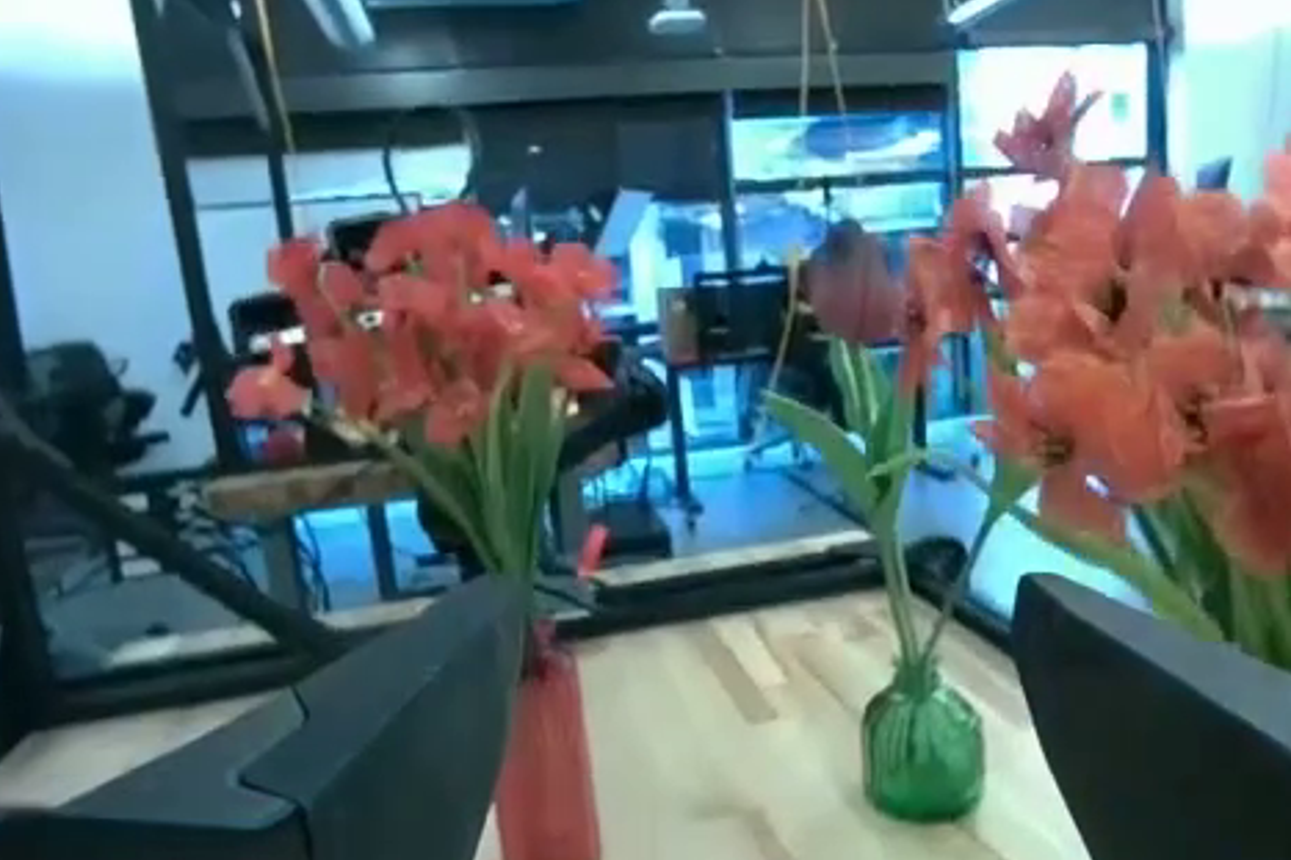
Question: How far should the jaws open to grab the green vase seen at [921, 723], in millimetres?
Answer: 62

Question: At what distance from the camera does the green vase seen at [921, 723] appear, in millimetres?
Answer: 470

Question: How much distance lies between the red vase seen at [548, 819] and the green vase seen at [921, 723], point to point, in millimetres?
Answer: 198

